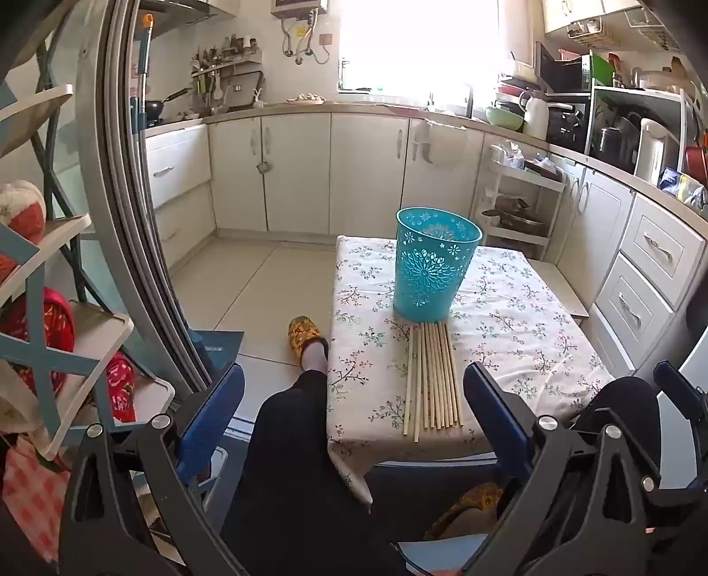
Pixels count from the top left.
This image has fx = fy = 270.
<question>220 centimetres — is the point at (186,146) closer than that to the camera? Reply YES or NO.</question>
<answer>YES</answer>
<question>Distance between the counter located at (508,319) and the point at (207,101) please
Answer in centimeters. Digits only.</question>
<answer>205.5</answer>
<question>How far from the camera would you say the chopsticks located at (434,377) is (centimeters)? Digits only.</question>
<answer>34.1</answer>
